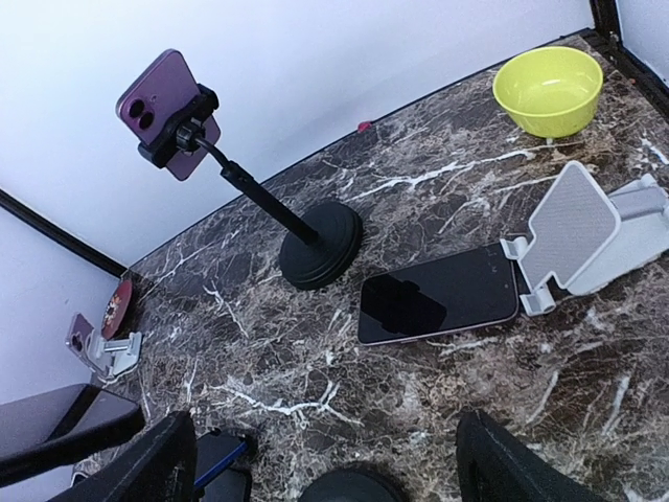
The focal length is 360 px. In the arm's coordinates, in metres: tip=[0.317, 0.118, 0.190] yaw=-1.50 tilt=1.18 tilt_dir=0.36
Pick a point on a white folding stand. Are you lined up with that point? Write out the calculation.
White folding stand: at (593, 235)
Where the gripper would land if it went straight down: (474, 452)
Offset right in the picture ≈ 0.118 m
Offset up in the picture ≈ 0.101 m
Picture right, in the arm's axes = (cos(yaw), sin(yaw)) = (cos(-1.50), sin(-1.50)) = (0.071, -0.997)
Picture up, in the arm's axes = (-sin(yaw), cos(yaw)) = (0.997, 0.071)
Move = offset right × picture right + offset up × picture up = 0.118 × (0.071, -0.997) + 0.101 × (0.997, 0.071) = (0.109, -0.110) m
Goal = tip + move = (0.317, 0.118) + (0.109, -0.110) = (0.426, 0.008) m
Length of the move = √(0.109² + (-0.110)²) = 0.155 m
Lined up (within 0.02 m)? 0.155 ≥ 0.02, so no
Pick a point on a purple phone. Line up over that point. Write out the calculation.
Purple phone: at (163, 89)
Where the gripper would land if it went straight down: (474, 452)
Offset right in the picture ≈ -0.113 m
Offset up in the picture ≈ 0.239 m
Picture right, in the arm's axes = (cos(yaw), sin(yaw)) = (cos(-1.50), sin(-1.50)) = (0.071, -0.997)
Picture up, in the arm's axes = (-sin(yaw), cos(yaw)) = (0.997, 0.071)
Move = offset right × picture right + offset up × picture up = -0.113 × (0.071, -0.997) + 0.239 × (0.997, 0.071) = (0.230, 0.130) m
Goal = tip + move = (0.317, 0.118) + (0.230, 0.130) = (0.547, 0.248) m
Length of the move = √(0.230² + 0.130²) = 0.264 m
Lined up to begin with (within 0.02 m)? 0.264 ≥ 0.02, so no
